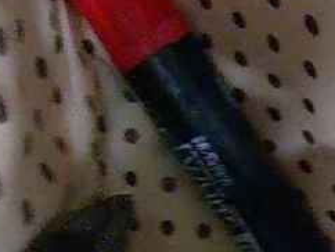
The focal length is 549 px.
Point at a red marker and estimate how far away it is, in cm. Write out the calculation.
Position in the image: (197, 130)
Edge pixels: (187, 168), (250, 125)
Apparent size = √((250 - 187)² + (168 - 125)²) = 76 px
Actual size ≈ 1.6 cm
Distance = focal length × actual size / apparent size = 549 × 1.6 / 76 = 11.6 cm
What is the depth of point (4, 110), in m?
0.078
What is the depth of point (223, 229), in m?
0.127
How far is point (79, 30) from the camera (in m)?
0.113
